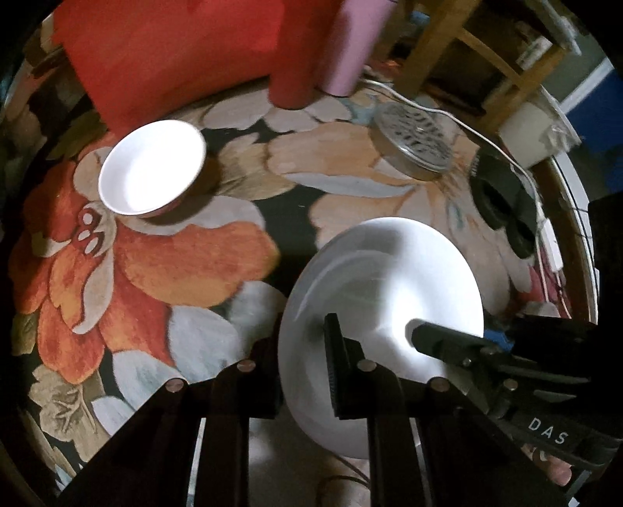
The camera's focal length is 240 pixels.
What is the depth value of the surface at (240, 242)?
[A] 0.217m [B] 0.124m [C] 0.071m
[A]
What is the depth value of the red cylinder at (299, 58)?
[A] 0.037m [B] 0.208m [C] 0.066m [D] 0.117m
[B]
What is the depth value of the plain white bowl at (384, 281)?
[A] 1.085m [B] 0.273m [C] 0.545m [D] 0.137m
[D]
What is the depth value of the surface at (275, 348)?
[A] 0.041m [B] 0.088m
[B]
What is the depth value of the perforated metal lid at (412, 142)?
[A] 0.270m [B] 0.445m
[A]
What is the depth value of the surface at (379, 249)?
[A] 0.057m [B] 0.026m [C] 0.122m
[C]
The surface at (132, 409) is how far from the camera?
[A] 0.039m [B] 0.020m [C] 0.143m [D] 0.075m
[C]
